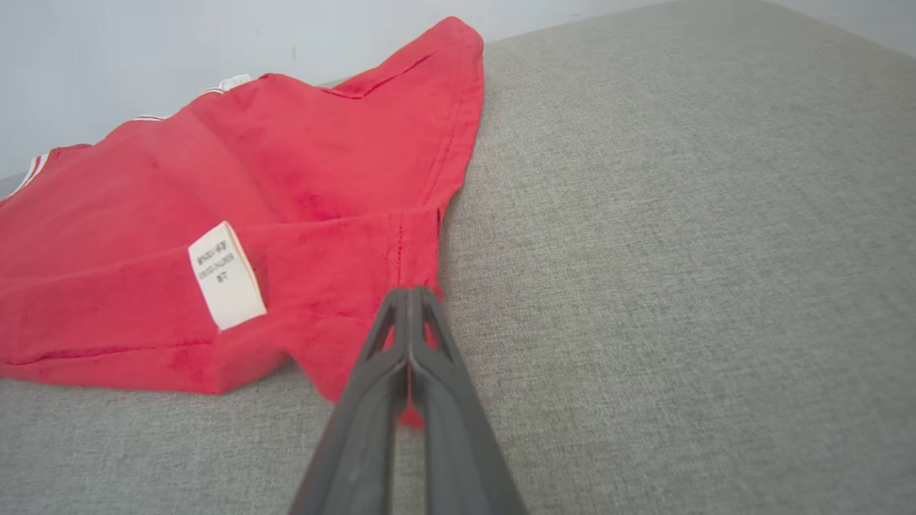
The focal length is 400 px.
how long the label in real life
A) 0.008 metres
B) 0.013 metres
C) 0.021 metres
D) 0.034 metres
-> D
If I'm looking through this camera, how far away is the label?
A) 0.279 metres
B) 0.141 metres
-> B
